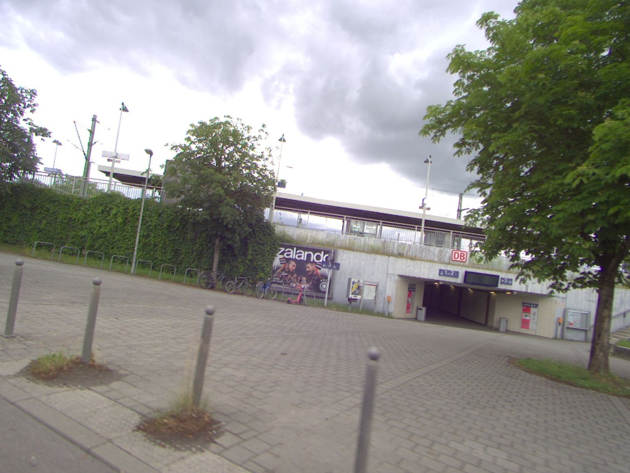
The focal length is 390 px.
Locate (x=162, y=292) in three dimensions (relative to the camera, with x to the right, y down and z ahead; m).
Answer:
(-5.06, 1.78, 12.82)

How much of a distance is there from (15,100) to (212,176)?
10.9 m

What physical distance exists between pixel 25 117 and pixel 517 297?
1205 inches

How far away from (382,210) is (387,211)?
49 centimetres

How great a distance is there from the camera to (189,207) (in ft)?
63.6

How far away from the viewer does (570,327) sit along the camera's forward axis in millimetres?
23764

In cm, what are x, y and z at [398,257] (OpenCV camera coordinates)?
(513, 127, 2384)

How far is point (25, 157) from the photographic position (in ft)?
71.7

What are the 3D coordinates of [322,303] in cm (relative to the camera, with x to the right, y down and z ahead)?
(39, 356, 2145)

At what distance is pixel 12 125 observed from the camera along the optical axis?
20.5 meters

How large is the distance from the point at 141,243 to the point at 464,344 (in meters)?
18.1

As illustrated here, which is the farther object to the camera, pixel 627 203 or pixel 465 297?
pixel 465 297

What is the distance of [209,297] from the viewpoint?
1402 cm

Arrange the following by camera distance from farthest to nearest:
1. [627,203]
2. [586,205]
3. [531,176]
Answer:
[531,176] > [586,205] > [627,203]

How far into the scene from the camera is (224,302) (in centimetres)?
1317

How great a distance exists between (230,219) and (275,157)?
5.65m

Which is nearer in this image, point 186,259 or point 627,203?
point 627,203

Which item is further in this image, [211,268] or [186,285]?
[211,268]

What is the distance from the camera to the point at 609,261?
940 cm

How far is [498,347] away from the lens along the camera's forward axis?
1341cm

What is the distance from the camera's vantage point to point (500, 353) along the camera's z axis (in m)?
11.6

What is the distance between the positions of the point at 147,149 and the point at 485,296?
2370cm

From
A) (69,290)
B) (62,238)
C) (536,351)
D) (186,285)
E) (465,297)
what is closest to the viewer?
(69,290)
